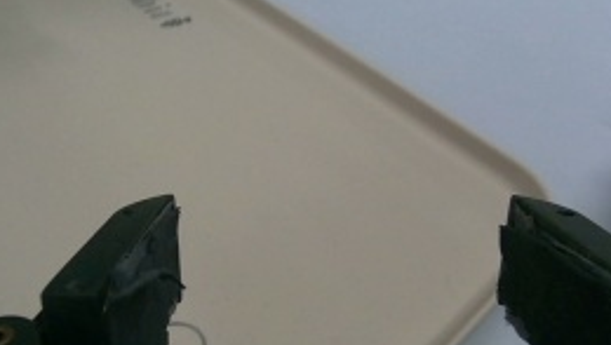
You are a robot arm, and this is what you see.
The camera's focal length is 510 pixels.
In the actual world, pixel <290, 52> is how far from pixel <351, 73>?
4.2 cm

What is the distance between the camera and pixel <459, 38>?
33.3 cm

how far away is pixel <5, 278> from the camera in this shot
21.8 cm

Please compare pixel <15, 172> and pixel <290, 52> and say which is nearer to the camera.
pixel <15, 172>

